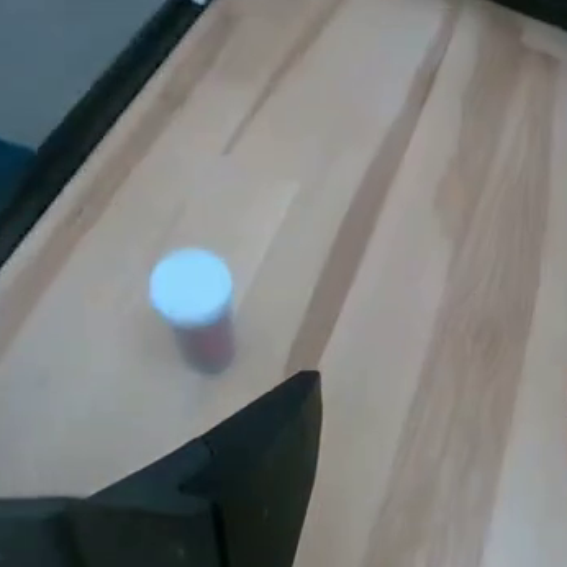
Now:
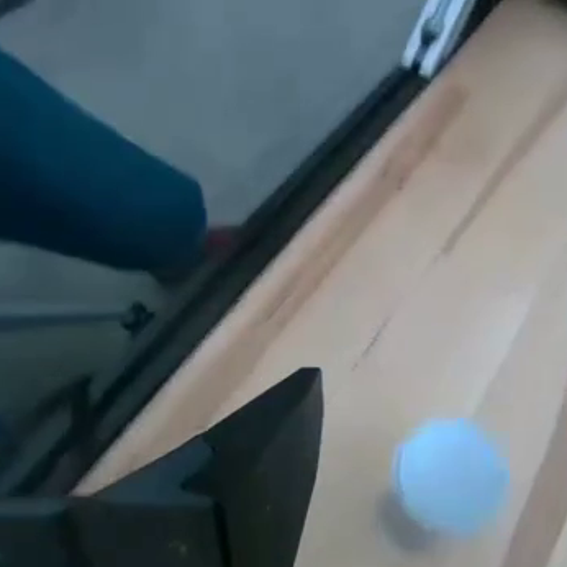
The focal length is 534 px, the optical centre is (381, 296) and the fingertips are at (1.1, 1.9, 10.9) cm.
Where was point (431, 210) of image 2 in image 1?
[209, 124]
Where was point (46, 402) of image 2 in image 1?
out of view
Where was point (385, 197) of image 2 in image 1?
[169, 115]
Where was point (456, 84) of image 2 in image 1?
[229, 9]
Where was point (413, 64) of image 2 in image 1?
out of view
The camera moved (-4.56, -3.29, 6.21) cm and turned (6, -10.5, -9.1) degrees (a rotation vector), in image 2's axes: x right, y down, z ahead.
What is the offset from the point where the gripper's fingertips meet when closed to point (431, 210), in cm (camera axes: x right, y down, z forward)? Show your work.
Same point in image 1: (209, 124)
Lens distortion: small
Corrected for the turn = (209, 124) rotated by (-6, 10.5, 9.1) degrees = (338, 173)
Parallax in x = 338 - 431 = -93 px
Pixels from centre = 338 - 381 = -43 px
Depth = (focal length * move right - pixels from centre * move ahead) / parallax = (534 * (-4.56) - (-43) * 6.21) / (-93) = (-2435.04 - (-267.03)) / (-93) = -2168.01 / (-93) = 23.3 cm
Right of the camera = (x - centre x) * depth / focal length = (431 - 381) * 23.3 / 534 = 2.2 cm
Down from the camera = (y - centre y) * depth / focal length = (210 - 296) * 23.3 / 534 = -3.8 cm
Offset = (right, down, depth) - fingertips = (2.2, -3.8, 23.3) - (1.1, 1.9, 10.9) = (1.1, -5.7, 12.4) cm
Would the fingertips close on that exact spot? no
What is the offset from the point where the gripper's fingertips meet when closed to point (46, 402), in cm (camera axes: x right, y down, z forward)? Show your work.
Same point in image 1: out of view, so can't triangulate
Depth ≈ 16.9 cm
Right of the camera = (x - centre x) * depth / focal length = (46 - 381) * 16.9 / 534 = -10.6 cm
Down from the camera = (y - centre y) * depth / focal length = (402 - 296) * 16.9 / 534 = 3.4 cm
Offset = (right, down, depth) - fingertips = (-10.6, 3.4, 16.9) - (1.1, 1.9, 10.9) = (-11.7, 1.5, 6.0) cm
Would the fingertips close on that exact spot? no
